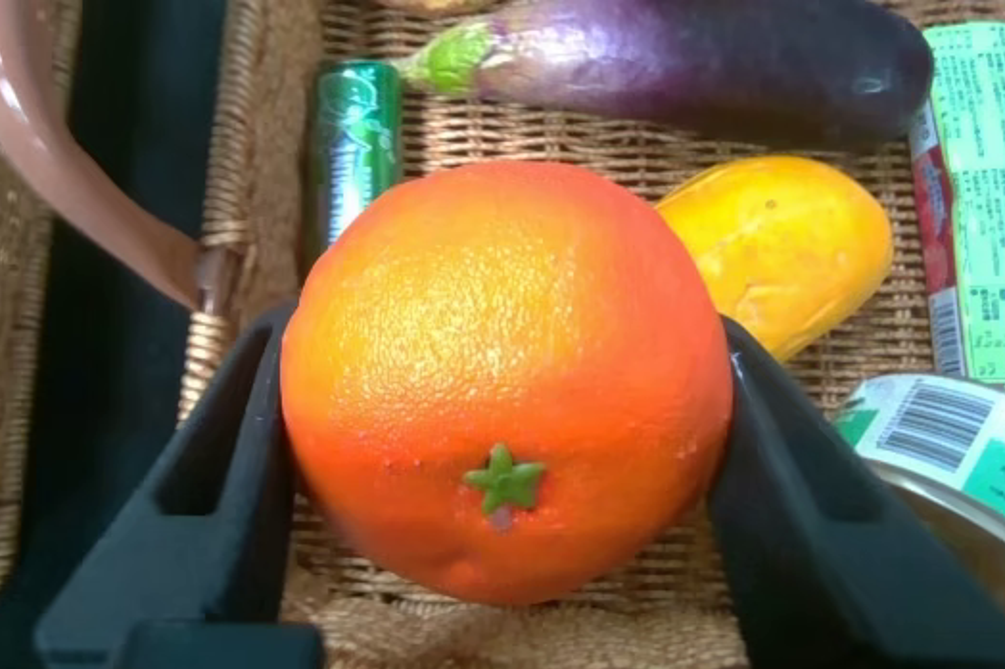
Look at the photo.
Prompt: Can you tell whether the round orange is broader than 40 mm?
Response: Yes.

